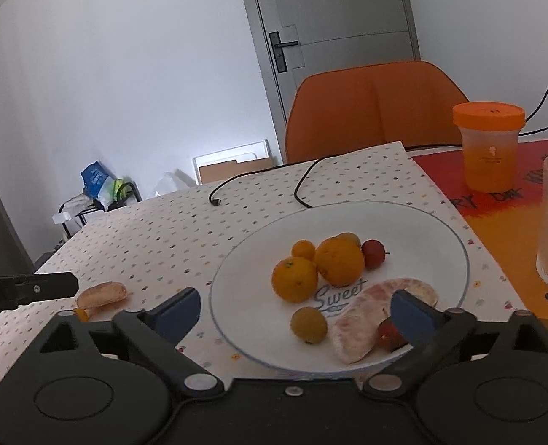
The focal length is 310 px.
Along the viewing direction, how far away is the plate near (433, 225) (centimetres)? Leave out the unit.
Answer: 25.1
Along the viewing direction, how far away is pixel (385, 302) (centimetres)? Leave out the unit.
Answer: 20.8
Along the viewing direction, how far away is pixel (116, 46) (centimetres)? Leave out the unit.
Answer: 153.7
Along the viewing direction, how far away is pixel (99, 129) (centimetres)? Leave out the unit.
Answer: 179.7
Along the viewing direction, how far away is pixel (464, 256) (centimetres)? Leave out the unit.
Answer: 20.0
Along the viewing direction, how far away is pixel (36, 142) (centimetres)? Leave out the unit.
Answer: 185.0
